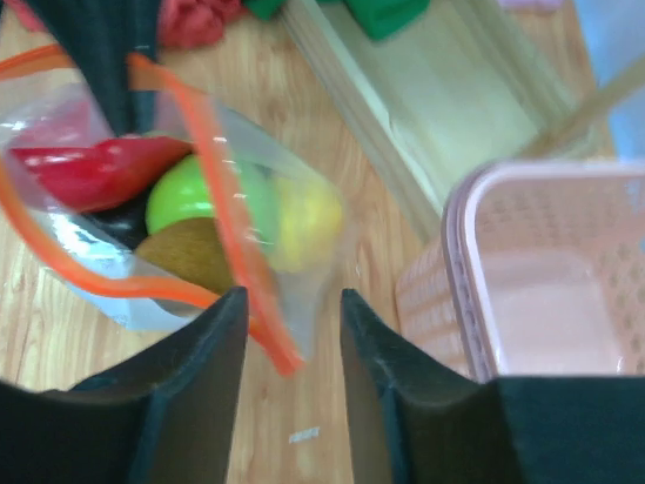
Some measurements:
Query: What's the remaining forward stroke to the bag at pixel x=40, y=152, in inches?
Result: 4.0 in.
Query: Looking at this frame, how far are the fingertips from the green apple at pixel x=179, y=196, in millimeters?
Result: 136 mm.
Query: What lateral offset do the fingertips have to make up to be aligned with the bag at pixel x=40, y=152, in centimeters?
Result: Left by 13.2 cm.
